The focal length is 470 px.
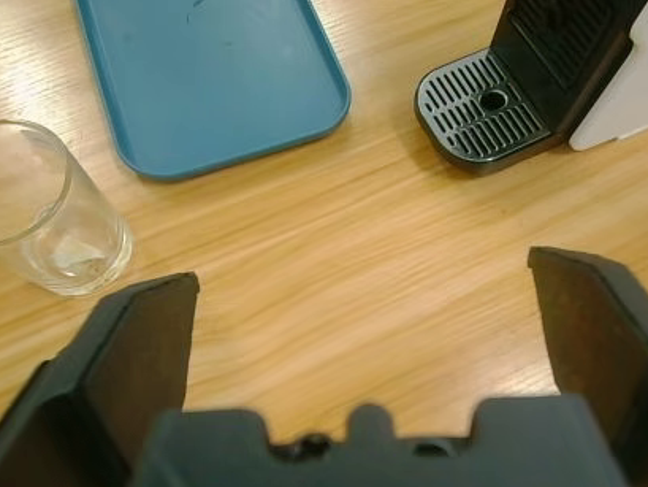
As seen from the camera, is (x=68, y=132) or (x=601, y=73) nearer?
(x=601, y=73)

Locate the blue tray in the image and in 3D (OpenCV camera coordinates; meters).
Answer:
(206,32), at (-0.090, -0.162, 0.399)

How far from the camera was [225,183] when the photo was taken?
0.34m

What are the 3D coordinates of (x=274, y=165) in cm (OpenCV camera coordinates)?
(-3.5, -5.4, 35.0)

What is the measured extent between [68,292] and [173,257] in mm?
65

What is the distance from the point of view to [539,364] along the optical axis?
28.5 cm

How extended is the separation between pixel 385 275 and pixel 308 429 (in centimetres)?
11.2

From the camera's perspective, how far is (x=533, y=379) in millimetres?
281

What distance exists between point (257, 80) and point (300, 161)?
0.08m

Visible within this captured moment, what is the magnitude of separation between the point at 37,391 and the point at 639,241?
36.4 cm

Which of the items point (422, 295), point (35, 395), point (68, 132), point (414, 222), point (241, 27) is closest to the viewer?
point (35, 395)

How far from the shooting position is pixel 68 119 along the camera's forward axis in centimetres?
36.8

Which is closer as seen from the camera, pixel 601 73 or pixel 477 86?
pixel 601 73

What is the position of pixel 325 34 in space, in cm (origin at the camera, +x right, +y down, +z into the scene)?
(0.2, -15.9, 38.8)

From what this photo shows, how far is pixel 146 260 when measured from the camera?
0.32 meters

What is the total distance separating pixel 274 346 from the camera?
11.57 inches

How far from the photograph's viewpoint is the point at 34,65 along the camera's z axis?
0.39 metres

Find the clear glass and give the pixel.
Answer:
(26, 208)

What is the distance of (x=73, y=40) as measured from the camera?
0.40m
